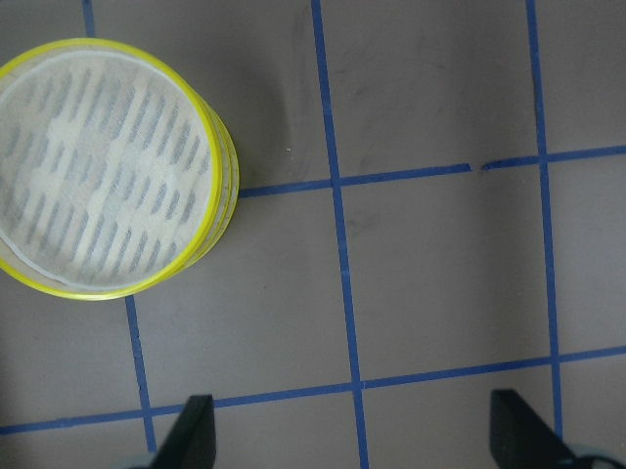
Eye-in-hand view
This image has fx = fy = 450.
[request] Camera distance of the spot at pixel (511, 206) in millimetres? Answer in JSON.
[reply] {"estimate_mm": 513}
[request] Along the viewing direction, how far away is the spot at pixel (87, 434) in millimetres? Answer in JSON.
[reply] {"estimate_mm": 518}
[request] The spot at pixel (440, 285) — depth in millimetres? Answer in JSON.
[reply] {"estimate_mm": 519}
[request] What's the camera depth reading for the spot at pixel (388, 22) in millimetres? Answer in JSON.
[reply] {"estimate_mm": 487}
[request] Along the viewing direction, how far away is the spot at pixel (448, 381) in millimetres? Answer in JSON.
[reply] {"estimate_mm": 531}
[request] For this image, determine the depth of the spot at pixel (177, 452). Give it in millimetres. Answer in JSON.
[reply] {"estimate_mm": 111}
[request] Tell me the distance between the spot at pixel (388, 22) and the spot at pixel (87, 434). Give it in millimetres. Answer in JSON.
[reply] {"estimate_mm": 573}
[request] What's the depth of the spot at pixel (435, 197) in this frame in millimetres? Answer in JSON.
[reply] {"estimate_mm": 509}
